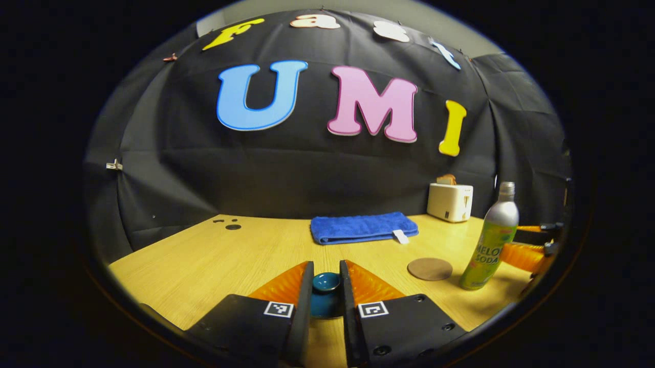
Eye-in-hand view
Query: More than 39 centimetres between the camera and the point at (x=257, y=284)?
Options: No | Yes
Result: No
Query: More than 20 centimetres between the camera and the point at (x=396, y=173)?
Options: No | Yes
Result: Yes
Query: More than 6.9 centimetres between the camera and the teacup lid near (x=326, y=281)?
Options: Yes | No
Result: Yes
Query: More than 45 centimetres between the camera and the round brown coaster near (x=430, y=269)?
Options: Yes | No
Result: No
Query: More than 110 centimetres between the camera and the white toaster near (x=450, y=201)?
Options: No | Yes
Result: No
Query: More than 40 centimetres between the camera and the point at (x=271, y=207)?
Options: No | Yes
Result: Yes
